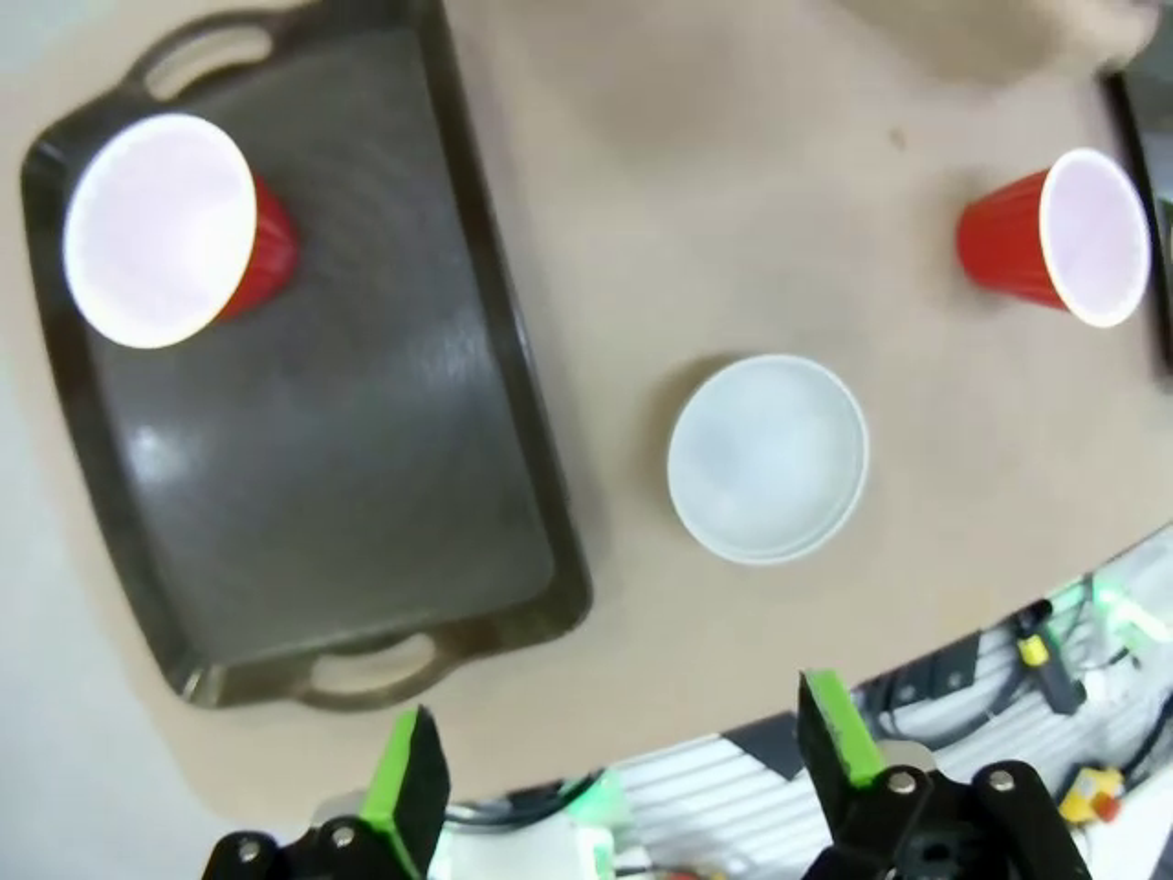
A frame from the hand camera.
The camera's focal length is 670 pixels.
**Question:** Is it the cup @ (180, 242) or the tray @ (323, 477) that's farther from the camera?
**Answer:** The tray.

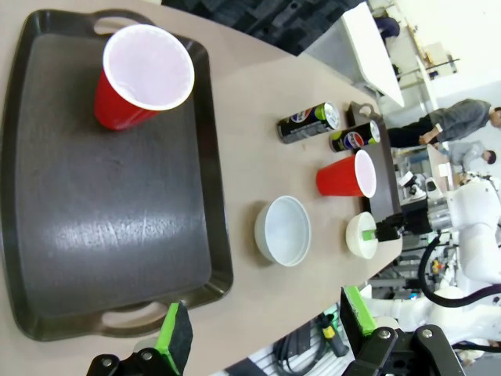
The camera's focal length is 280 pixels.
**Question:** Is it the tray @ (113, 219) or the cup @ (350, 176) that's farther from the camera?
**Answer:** The cup.

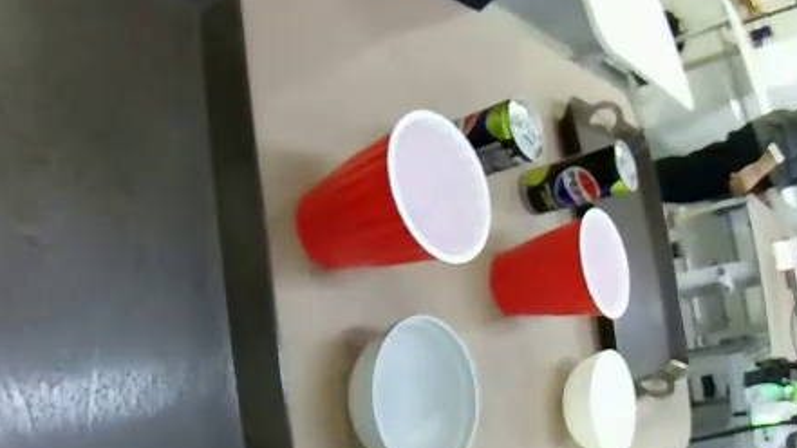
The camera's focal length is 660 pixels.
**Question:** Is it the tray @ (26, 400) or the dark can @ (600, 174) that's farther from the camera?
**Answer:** The dark can.

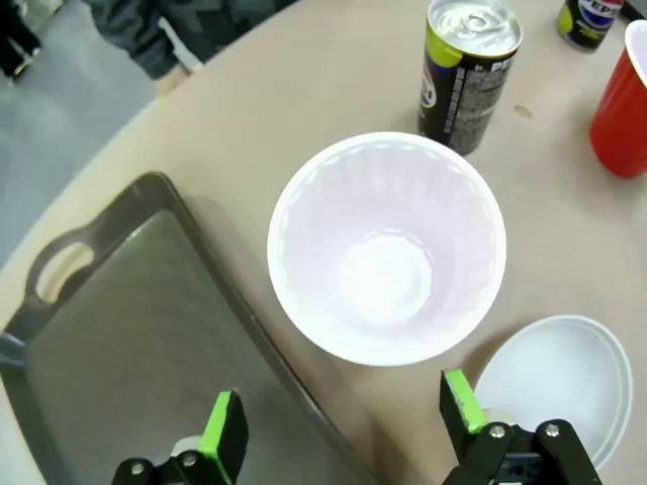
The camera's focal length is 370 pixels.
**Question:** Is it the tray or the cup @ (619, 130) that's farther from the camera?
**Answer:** The tray.

